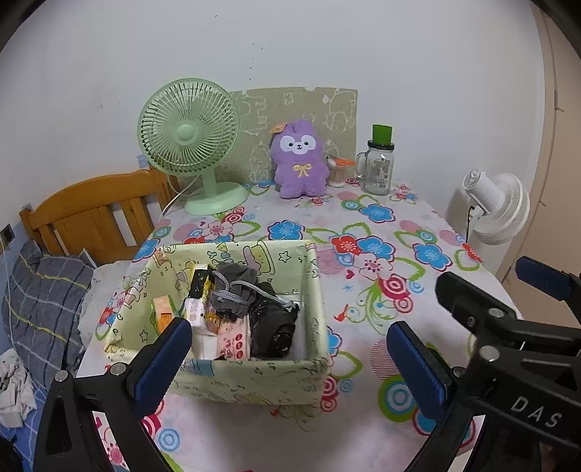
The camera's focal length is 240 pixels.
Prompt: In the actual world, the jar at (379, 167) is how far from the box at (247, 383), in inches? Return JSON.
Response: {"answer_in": 22.1}

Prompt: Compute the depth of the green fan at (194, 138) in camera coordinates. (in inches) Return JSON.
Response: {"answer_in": 16.0}

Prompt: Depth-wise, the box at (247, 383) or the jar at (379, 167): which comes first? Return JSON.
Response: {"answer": "box"}

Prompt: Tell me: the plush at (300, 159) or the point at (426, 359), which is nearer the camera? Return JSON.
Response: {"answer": "point at (426, 359)"}

